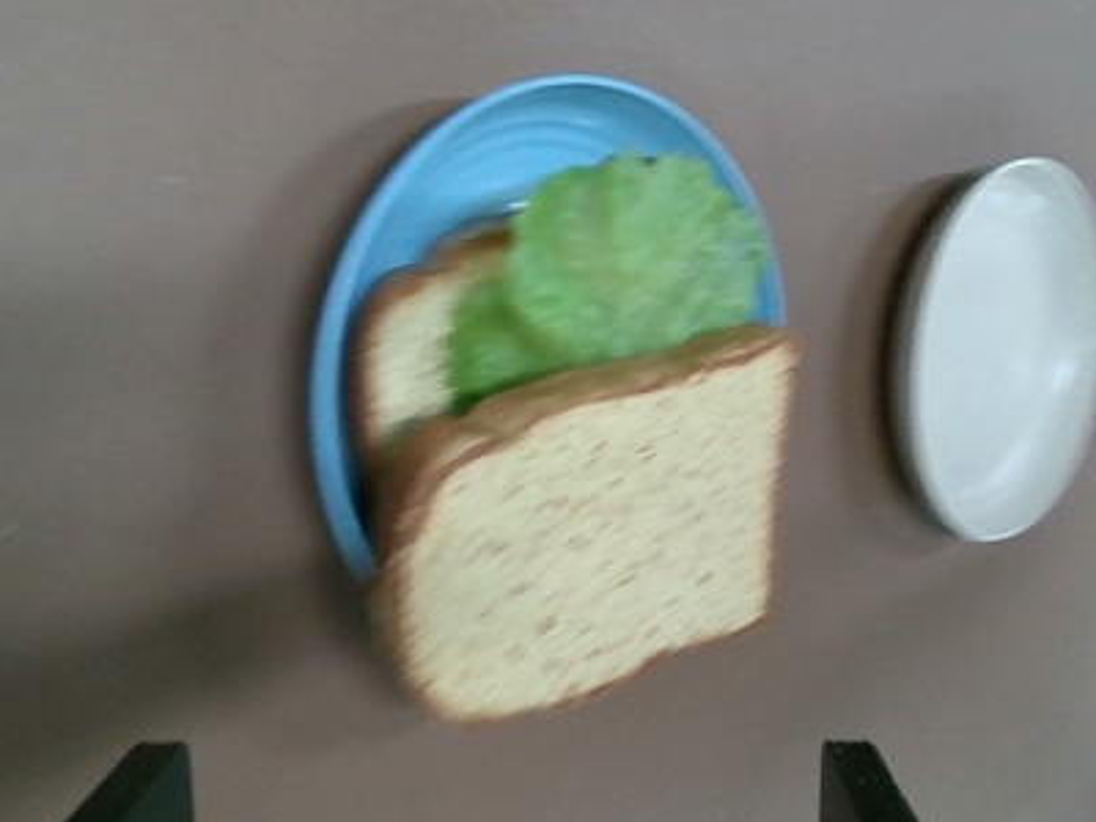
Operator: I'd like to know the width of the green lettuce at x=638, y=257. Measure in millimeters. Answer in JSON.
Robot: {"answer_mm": 61}
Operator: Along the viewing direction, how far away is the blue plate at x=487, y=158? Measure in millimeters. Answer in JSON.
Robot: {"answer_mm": 345}
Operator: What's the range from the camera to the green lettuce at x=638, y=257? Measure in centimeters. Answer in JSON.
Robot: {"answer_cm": 33.8}
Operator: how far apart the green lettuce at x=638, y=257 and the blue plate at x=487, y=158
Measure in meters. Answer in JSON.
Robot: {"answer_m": 0.059}
